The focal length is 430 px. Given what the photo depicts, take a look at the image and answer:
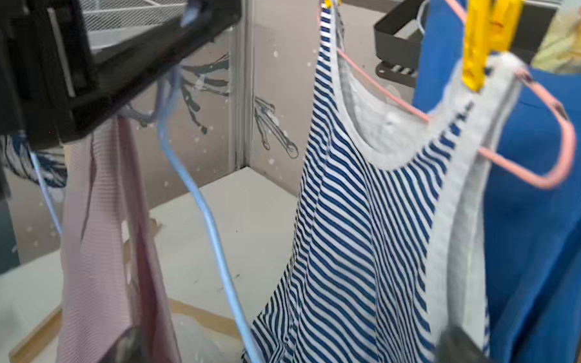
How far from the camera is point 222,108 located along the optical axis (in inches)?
37.24

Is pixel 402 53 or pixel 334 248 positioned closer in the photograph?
pixel 334 248

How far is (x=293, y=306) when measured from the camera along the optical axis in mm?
533

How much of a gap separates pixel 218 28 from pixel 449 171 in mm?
151

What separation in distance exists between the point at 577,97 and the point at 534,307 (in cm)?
12.9

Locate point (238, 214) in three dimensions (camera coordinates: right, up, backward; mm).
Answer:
(-96, -52, -837)

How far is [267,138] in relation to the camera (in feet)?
3.150

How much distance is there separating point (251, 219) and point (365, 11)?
15.83 inches

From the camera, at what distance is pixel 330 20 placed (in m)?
0.451

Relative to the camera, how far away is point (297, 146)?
90.7 centimetres

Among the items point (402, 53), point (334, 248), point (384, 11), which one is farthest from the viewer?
point (384, 11)

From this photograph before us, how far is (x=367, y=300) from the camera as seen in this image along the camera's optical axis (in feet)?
1.414

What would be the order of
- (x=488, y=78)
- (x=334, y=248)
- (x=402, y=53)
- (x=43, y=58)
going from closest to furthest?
(x=43, y=58), (x=488, y=78), (x=334, y=248), (x=402, y=53)

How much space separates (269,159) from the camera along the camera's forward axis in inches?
38.41

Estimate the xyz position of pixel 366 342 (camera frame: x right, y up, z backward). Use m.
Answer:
(0.070, -0.133, -0.429)

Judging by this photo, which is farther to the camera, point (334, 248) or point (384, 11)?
point (384, 11)

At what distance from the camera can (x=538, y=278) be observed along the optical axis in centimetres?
28.1

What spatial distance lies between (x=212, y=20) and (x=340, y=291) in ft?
1.087

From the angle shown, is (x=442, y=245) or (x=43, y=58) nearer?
(x=43, y=58)

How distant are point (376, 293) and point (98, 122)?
308 millimetres

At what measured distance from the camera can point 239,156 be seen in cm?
101.5

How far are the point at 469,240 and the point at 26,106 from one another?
22.2cm

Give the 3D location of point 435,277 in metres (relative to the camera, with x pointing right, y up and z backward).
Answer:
(0.089, -0.053, -0.282)
